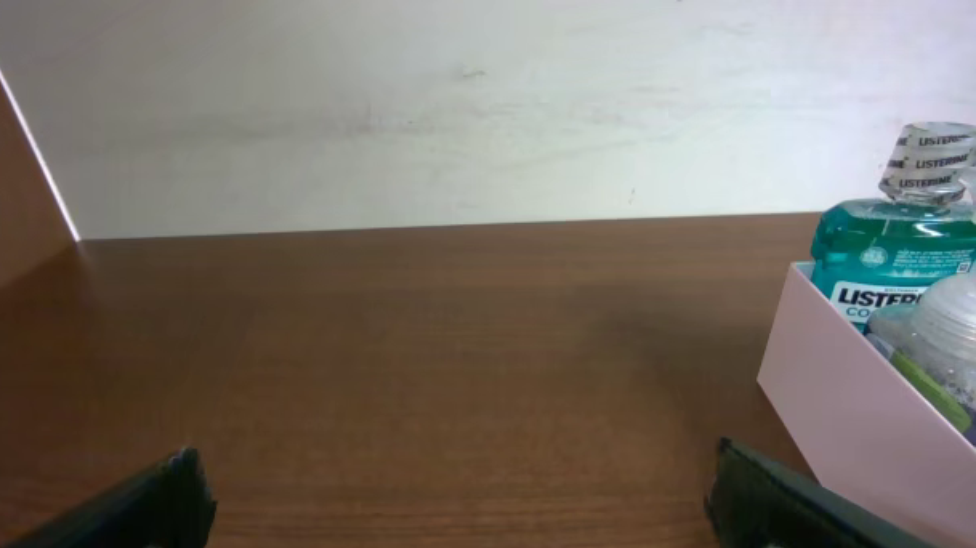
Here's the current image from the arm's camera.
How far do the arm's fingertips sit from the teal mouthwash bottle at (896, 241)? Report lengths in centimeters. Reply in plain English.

28.2 centimeters away.

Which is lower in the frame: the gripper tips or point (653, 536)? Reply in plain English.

Point (653, 536) is lower in the frame.

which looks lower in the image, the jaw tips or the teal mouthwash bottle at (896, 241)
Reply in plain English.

In the image, the jaw tips appear lower than the teal mouthwash bottle at (896, 241).

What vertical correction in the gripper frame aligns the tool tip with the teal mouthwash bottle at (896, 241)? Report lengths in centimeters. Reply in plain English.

Go 2.1 centimeters down.

